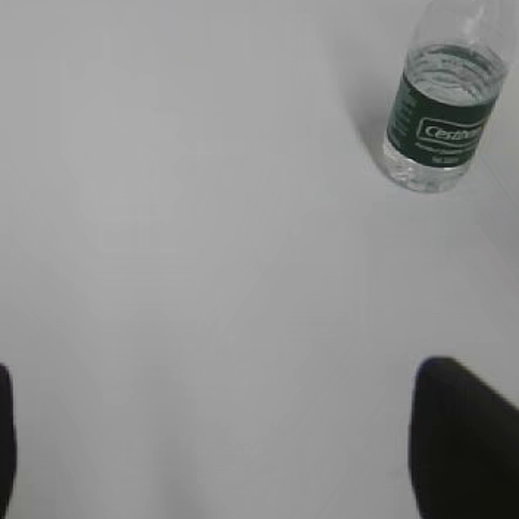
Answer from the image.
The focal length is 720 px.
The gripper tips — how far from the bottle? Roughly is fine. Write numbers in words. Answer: Thirty-five centimetres.
